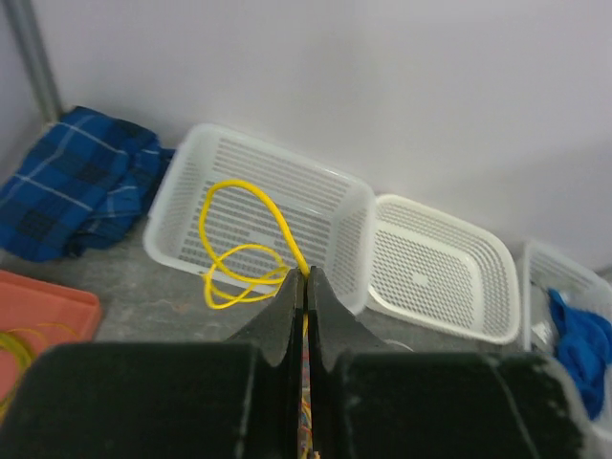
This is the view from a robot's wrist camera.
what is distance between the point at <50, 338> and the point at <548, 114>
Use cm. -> roughly 77.4 centimetres
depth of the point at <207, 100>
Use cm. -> 61.0 centimetres or so.
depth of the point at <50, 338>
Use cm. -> 51.1 centimetres.
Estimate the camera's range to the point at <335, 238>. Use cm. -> Estimated at 73.6 centimetres.
